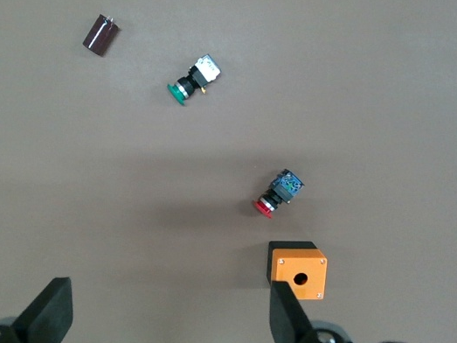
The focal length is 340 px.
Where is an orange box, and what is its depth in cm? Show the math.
Location: (297, 263)
Endpoints: (267, 270), (326, 270)
Apparent size = 326 - 267 = 59 px
Real size ≈ 9.0 cm
Depth = focal length · real size / apparent size = 340 · 9.0 / 59 = 51.9 cm
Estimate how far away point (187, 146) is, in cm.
54.3
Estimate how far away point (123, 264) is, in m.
0.585
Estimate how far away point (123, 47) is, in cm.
51.2
